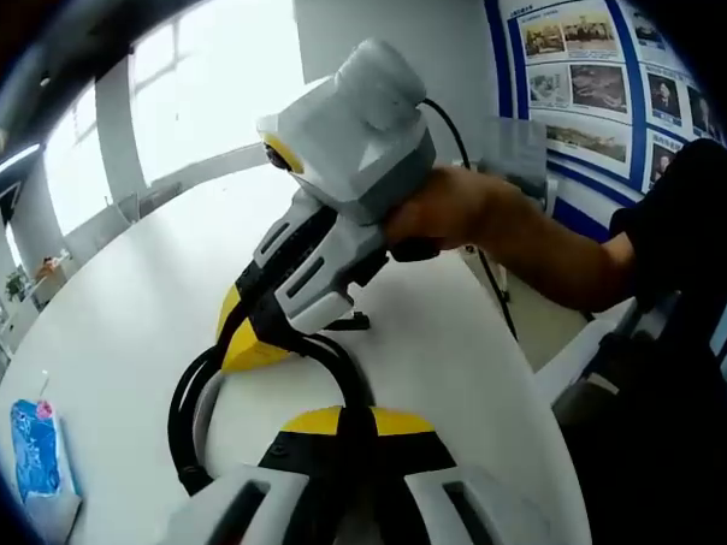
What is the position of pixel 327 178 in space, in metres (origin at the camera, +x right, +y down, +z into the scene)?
(-0.014, -0.038, 0.098)

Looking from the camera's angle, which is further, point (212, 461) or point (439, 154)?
point (439, 154)

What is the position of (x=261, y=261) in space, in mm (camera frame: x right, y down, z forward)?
(-65, -8, 156)

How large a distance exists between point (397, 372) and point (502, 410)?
0.070 metres

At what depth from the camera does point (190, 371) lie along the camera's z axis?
0.465 feet

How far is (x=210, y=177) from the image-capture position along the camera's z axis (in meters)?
1.841

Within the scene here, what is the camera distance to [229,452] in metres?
0.105

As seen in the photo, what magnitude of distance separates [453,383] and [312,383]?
0.088 metres

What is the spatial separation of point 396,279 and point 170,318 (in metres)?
0.242

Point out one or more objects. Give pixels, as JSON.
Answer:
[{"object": "wall poster", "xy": [590, 75]}]

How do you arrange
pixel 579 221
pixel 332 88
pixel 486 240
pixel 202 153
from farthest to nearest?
pixel 202 153 → pixel 579 221 → pixel 486 240 → pixel 332 88

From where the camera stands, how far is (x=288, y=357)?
0.166 metres

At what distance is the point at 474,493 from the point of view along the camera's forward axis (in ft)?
0.136

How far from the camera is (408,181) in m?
0.115

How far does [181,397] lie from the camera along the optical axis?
12.5cm

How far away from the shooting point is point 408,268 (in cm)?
24.8

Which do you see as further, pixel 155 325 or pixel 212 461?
pixel 155 325

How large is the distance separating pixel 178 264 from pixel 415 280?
35.1 cm
